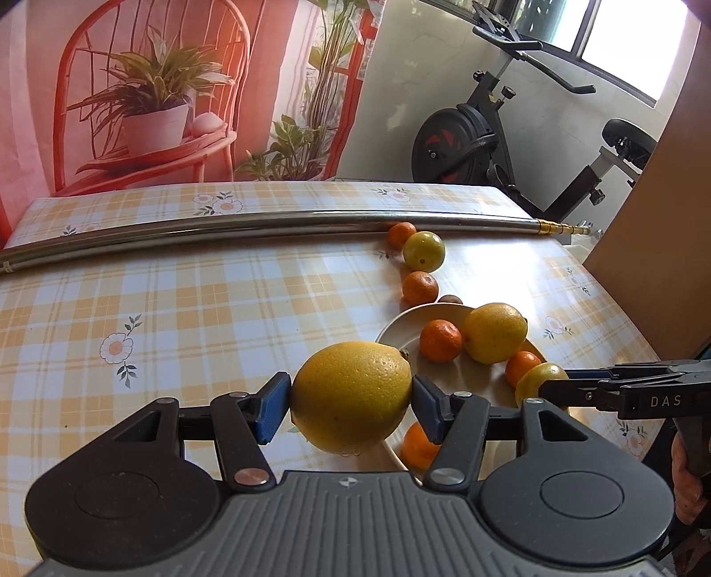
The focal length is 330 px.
[request] With focus locked on the lemon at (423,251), does the yellow-green fruit at (349,397) sit in front of the focus or behind the focus?
A) in front of the focus B) behind the focus
[reply] A)
[request] Pulling a blind down over this picture from the top, which disappears first: the lemon or the yellow-green fruit at (349,397)?
A) the lemon B) the yellow-green fruit
[reply] A)
